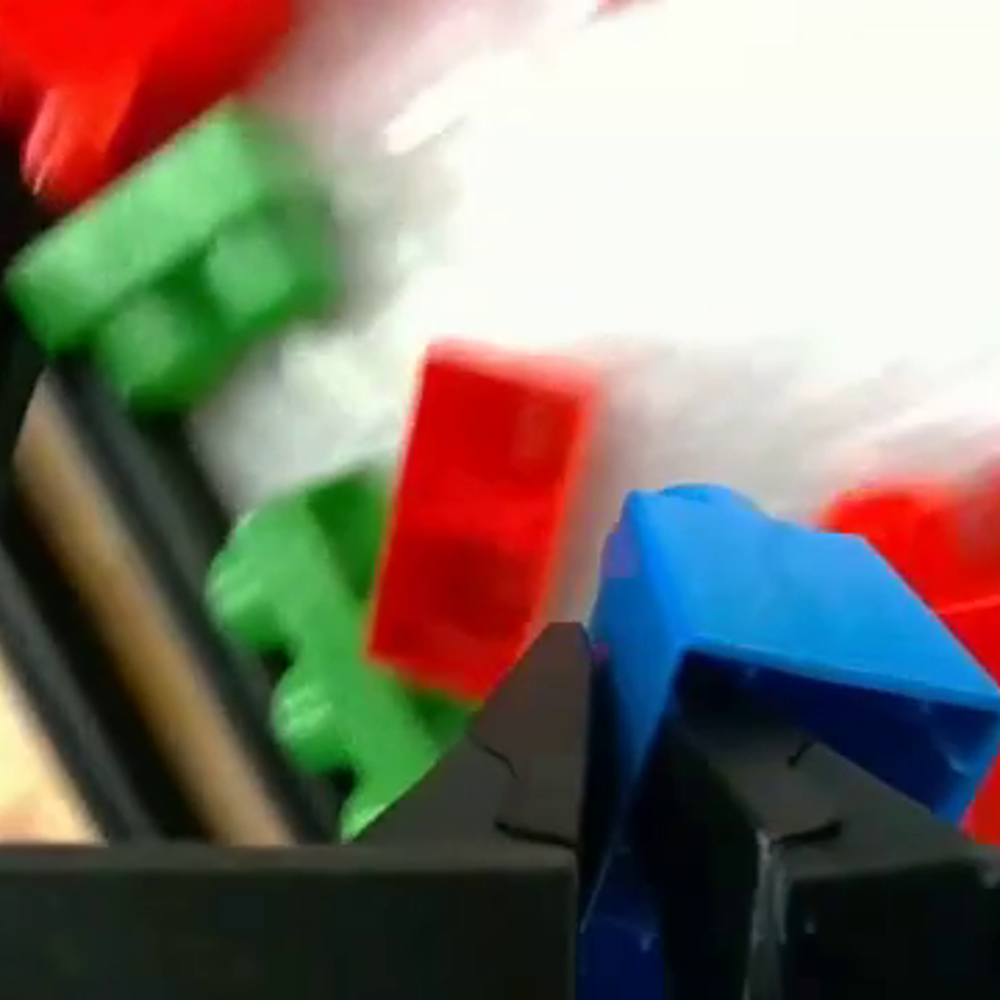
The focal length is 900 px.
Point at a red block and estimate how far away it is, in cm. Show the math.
Location: (495, 448)
Edges: (442, 687), (515, 359)
Span in pixels = sqrt((515 - 442)^2 + (687 - 359)^2) = 336 px
True span: about 6.5 cm
Depth = focal length * true span / span in pixels = 900 * 6.5 / 336 = 17.4 cm
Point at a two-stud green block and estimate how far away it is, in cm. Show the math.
Location: (187, 265)
Edges: (83, 349), (312, 178)
Span in pixels = sqrt((312 - 83)^2 + (349 - 178)^2) = 286 px
True span: about 6.3 cm
Depth = focal length * true span / span in pixels = 900 * 6.3 / 286 = 19.8 cm
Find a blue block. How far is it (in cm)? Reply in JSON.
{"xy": [759, 598], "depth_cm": 8.6}
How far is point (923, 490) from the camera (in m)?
0.167
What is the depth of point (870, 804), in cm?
6.2
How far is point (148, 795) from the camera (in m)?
0.222
